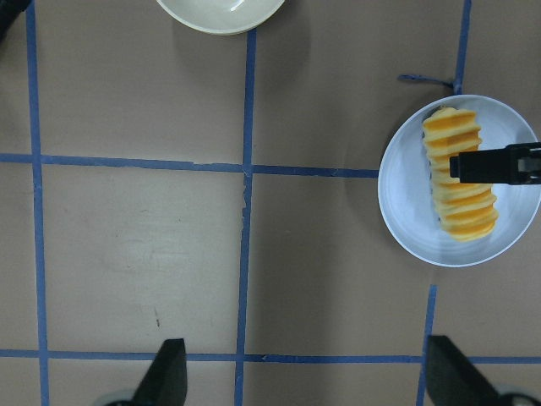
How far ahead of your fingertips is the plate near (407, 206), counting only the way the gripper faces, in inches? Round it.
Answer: 13 inches.
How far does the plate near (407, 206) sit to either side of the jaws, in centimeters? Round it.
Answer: Right 15 centimeters.
